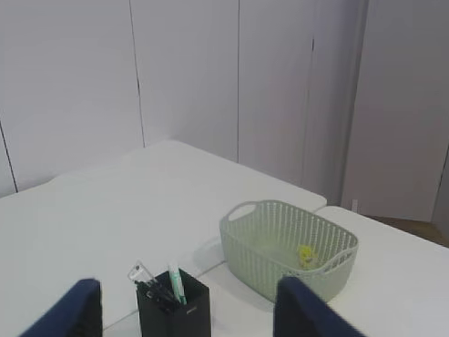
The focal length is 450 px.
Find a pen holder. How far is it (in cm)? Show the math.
Location: (176, 336)
Endpoints: (140, 325), (209, 317)
Size in the image = sqrt((209 - 140)**2 + (325 - 317)**2) = 69 px
Actual size ~ 9.8 cm
Distance from the camera = focal length * actual size / size in the image = 450 * 9.8 / 69 = 63.9 cm
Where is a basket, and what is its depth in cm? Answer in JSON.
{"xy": [265, 236], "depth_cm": 85.1}
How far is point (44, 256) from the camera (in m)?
0.875
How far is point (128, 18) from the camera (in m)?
1.183
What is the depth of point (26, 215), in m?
1.026
